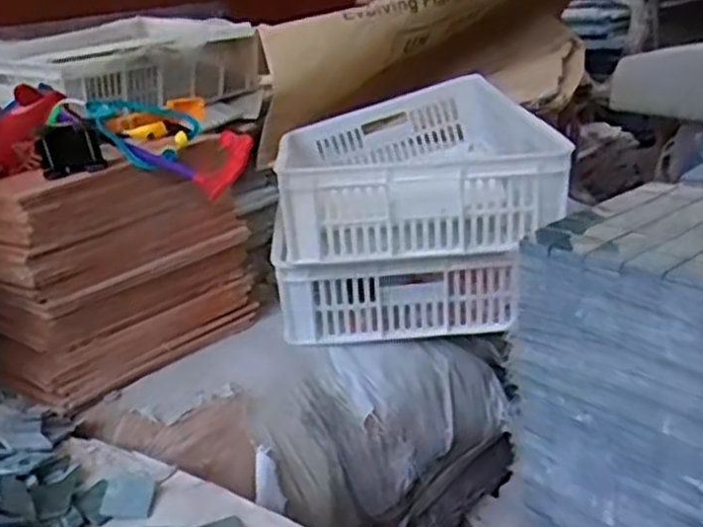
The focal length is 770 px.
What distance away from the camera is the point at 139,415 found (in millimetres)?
1033

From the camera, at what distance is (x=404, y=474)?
3.757ft

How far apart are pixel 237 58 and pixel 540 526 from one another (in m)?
1.224

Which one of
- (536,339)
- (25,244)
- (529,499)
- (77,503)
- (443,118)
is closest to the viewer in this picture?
(77,503)

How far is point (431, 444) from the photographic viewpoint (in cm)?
118.5

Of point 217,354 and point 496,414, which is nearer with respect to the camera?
point 217,354

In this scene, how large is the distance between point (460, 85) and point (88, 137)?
87.0 cm

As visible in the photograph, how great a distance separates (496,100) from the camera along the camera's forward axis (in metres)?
1.423

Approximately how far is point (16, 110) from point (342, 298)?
0.600 metres

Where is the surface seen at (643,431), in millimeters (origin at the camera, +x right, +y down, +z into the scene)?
(366, 211, 979)

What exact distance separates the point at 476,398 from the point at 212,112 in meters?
0.916

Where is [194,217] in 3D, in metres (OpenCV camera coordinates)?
(-0.232, -0.068, 1.123)

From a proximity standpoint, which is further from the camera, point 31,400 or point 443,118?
point 443,118

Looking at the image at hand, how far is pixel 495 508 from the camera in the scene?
1318 mm

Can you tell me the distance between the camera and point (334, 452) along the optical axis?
109.5cm

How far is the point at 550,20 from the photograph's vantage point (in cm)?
249.1

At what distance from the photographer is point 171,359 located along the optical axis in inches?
46.55

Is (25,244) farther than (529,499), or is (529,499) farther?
(529,499)

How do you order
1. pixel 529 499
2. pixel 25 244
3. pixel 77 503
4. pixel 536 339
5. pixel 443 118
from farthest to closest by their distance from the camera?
pixel 443 118
pixel 529 499
pixel 536 339
pixel 25 244
pixel 77 503

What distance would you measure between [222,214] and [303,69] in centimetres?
63.1

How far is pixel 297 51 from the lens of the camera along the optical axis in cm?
163.3

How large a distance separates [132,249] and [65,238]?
0.375ft

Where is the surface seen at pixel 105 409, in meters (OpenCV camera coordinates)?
(-0.347, 0.205, 1.069)
